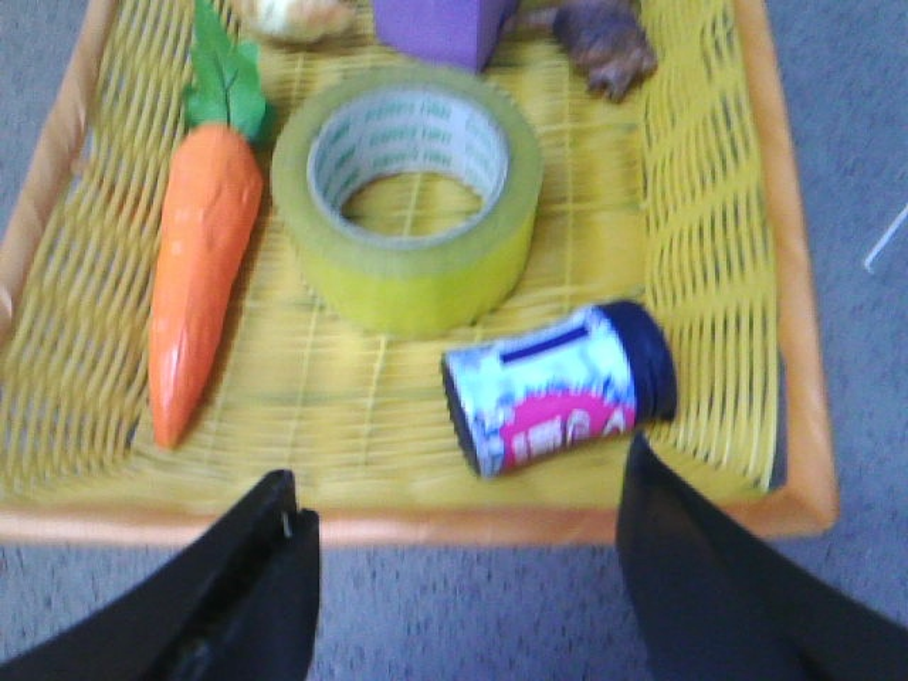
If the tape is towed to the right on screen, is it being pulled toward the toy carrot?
no
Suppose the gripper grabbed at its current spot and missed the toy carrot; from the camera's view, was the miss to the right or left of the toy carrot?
right
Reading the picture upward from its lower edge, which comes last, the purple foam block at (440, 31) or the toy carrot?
the purple foam block
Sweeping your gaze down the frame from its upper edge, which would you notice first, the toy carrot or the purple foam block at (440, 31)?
the purple foam block
